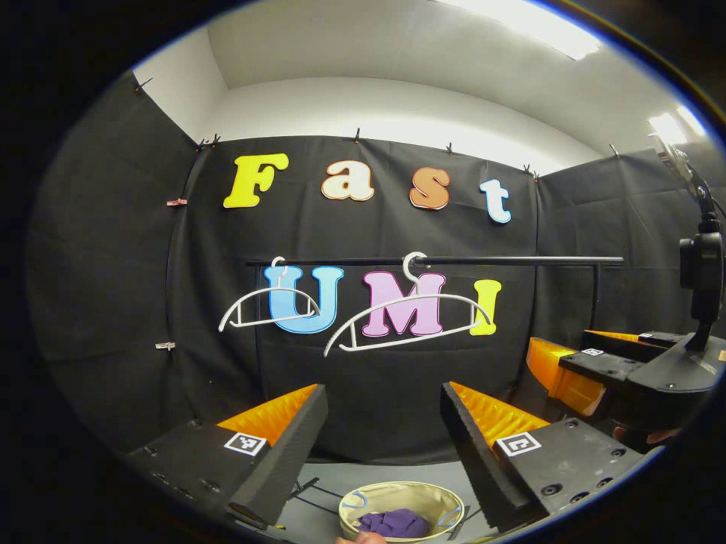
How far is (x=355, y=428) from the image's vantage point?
88.3 centimetres

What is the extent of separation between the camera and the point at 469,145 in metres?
1.360

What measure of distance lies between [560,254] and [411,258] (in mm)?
1040

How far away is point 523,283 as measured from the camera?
1.088 m

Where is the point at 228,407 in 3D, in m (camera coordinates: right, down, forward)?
(-0.681, 0.737, 0.867)

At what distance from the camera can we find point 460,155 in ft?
4.113

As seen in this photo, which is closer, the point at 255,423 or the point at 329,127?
the point at 255,423

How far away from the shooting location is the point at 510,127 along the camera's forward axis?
159.4 cm

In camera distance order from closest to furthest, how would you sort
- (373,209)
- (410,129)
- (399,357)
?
(399,357)
(373,209)
(410,129)

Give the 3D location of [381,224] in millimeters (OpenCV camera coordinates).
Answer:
(85, -253, 1114)

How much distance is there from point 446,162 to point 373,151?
1.409 ft

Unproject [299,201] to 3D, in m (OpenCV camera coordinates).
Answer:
(-0.302, -0.377, 1.070)

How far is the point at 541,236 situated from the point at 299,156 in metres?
1.443

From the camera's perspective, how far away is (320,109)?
1366 mm

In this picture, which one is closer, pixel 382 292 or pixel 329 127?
pixel 382 292

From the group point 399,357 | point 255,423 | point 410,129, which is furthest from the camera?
point 410,129

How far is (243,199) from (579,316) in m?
1.708

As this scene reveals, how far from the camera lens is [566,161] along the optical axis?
1.639 metres

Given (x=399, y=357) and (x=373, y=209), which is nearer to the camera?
(x=399, y=357)

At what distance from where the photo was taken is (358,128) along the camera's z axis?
1283mm

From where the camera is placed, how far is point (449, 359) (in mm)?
980

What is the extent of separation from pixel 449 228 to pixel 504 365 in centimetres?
86.8

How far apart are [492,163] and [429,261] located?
1.322m
